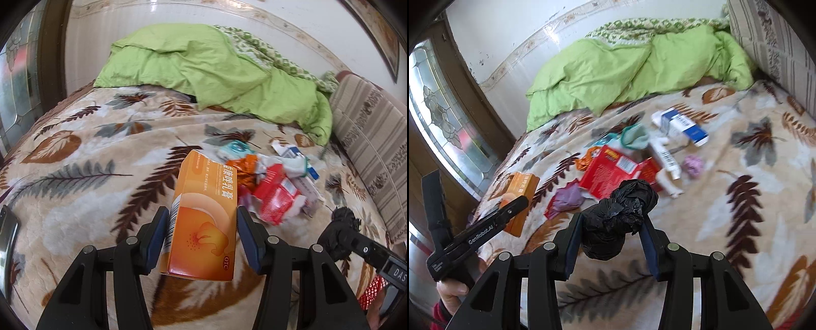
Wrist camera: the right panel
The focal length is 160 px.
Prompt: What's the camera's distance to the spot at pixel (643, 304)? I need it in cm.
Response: approx. 12.2 cm

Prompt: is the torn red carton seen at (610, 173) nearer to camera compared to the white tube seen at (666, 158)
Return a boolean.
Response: false

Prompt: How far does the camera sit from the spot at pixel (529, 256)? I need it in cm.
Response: approx. 6.4 cm

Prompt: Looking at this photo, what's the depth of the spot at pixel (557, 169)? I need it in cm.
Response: approx. 37.4 cm

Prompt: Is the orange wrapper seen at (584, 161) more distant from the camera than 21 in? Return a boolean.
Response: false

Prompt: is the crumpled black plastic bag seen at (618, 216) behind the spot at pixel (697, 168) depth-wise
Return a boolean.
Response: false

